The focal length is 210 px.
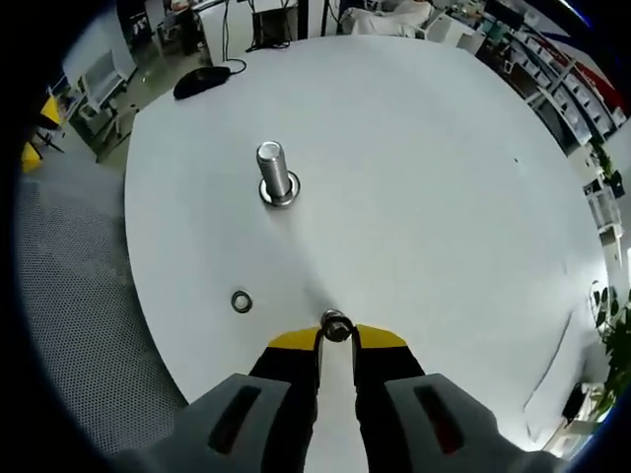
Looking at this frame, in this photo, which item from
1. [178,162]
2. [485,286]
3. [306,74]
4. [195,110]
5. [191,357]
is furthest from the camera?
[306,74]

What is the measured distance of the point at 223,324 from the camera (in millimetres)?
153

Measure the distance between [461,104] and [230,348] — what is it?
50.6cm

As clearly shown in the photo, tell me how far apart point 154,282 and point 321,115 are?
27.3 centimetres

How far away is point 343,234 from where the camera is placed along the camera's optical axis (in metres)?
0.18

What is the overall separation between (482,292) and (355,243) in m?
0.15

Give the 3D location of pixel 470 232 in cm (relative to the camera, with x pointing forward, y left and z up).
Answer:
(19.4, -16.1, 0.5)

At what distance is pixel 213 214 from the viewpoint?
0.18 m

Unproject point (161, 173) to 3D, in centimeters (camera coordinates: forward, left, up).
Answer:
(19.3, 21.3, 7.9)

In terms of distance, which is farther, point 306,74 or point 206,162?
point 306,74

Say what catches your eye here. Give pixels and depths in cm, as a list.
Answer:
- white round table (444, 177): 21.3 cm

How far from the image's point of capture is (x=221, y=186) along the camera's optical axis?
191 mm

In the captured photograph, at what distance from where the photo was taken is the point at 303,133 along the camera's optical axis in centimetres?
21.7

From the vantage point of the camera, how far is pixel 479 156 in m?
0.23

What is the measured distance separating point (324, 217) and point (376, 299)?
0.09 m

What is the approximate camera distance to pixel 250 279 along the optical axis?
0.17m

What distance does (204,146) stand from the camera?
20.7 centimetres

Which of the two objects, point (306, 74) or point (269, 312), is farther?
point (306, 74)
